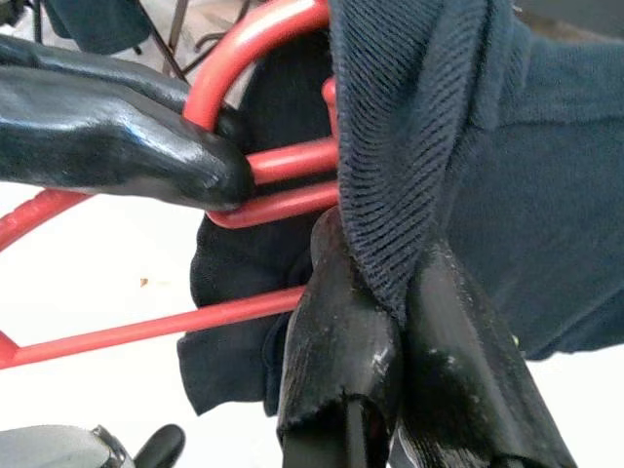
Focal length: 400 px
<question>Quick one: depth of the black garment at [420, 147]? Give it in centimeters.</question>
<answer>From the lens, the black garment at [420, 147] is about 6.7 cm away.</answer>
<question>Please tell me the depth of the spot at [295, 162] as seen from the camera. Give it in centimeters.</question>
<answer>The spot at [295, 162] appears at a camera distance of 9.6 cm.</answer>
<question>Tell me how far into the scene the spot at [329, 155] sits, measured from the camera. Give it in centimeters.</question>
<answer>Seen from the camera, the spot at [329, 155] lies at a depth of 9.6 cm.</answer>
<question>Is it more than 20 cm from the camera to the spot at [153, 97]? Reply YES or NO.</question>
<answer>NO</answer>
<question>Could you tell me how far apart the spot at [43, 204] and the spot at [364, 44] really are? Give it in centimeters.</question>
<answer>The Euclidean distance from the spot at [43, 204] to the spot at [364, 44] measures 8.9 cm.</answer>
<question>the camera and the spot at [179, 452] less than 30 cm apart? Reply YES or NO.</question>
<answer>NO</answer>
